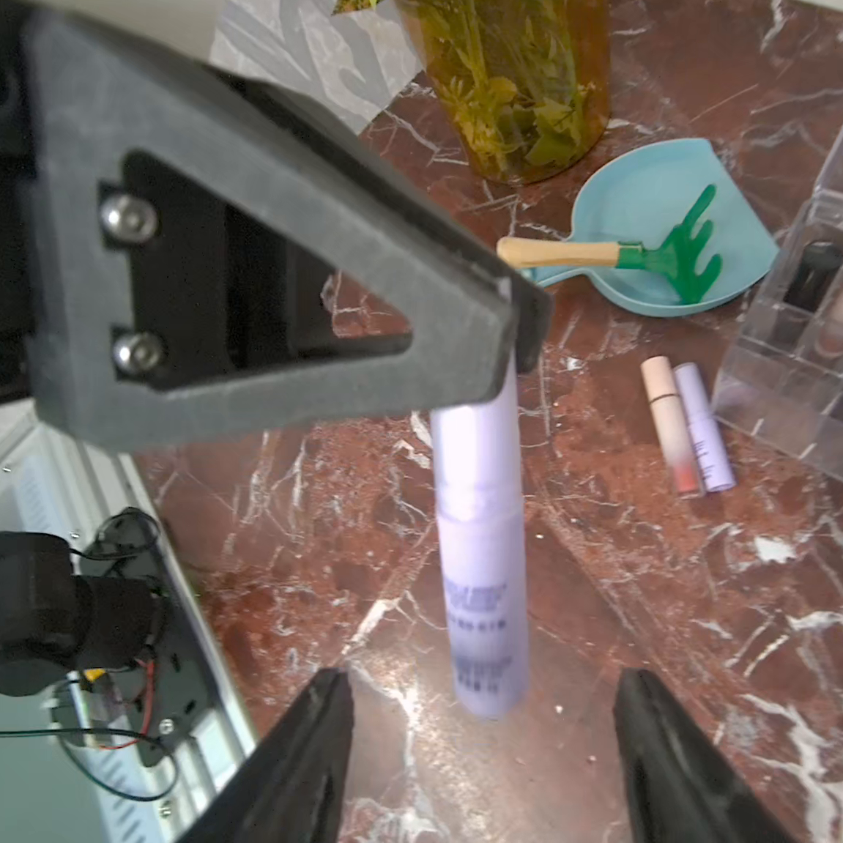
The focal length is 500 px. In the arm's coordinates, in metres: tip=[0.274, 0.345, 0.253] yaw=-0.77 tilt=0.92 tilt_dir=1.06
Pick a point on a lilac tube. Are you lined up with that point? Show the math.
Lilac tube: pixel (480, 518)
Going straight down, the gripper lands at: (488, 687)
Gap right in the image ≈ 0.004 m
Gap up in the image ≈ 0.028 m
Image right, in the arm's axes = (cos(yaw), sin(yaw)) = (cos(-0.77), sin(-0.77)) = (0.718, -0.696)
Image up, in the arm's axes = (-sin(yaw), cos(yaw)) = (0.696, 0.718)
Move = gap right × image right + gap up × image up = 0.004 × (0.718, -0.696) + 0.028 × (0.696, 0.718) = (0.022, 0.017) m
Target = tip + move = (0.274, 0.345) + (0.022, 0.017) = (0.296, 0.362) m
Distance to move = √(0.022² + 0.017²) = 0.028 m
Lined up (within 0.02 m)? 0.028 ≥ 0.02, so no
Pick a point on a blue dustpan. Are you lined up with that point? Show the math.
Blue dustpan: pixel (636, 197)
Going straight down, the gripper lands at: (488, 687)
Gap right in the image ≈ 0.054 m
Gap up in the image ≈ 0.321 m
Image right, in the arm's axes = (cos(yaw), sin(yaw)) = (cos(-0.77), sin(-0.77)) = (0.718, -0.696)
Image up, in the arm's axes = (-sin(yaw), cos(yaw)) = (0.696, 0.718)
Move = gap right × image right + gap up × image up = 0.054 × (0.718, -0.696) + 0.321 × (0.696, 0.718) = (0.262, 0.193) m
Target = tip + move = (0.274, 0.345) + (0.262, 0.193) = (0.536, 0.538) m
Distance to move = √(0.262² + 0.193²) = 0.325 m
Lined up (within 0.02 m)? 0.325 ≥ 0.02, so no
